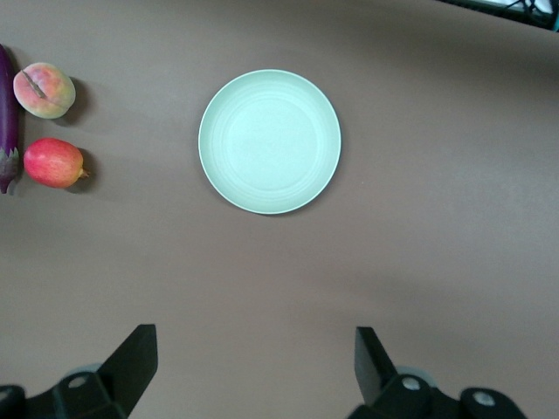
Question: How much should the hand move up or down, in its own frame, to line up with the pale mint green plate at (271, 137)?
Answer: up by 5.3 inches

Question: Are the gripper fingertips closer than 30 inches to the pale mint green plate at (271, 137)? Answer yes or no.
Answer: yes

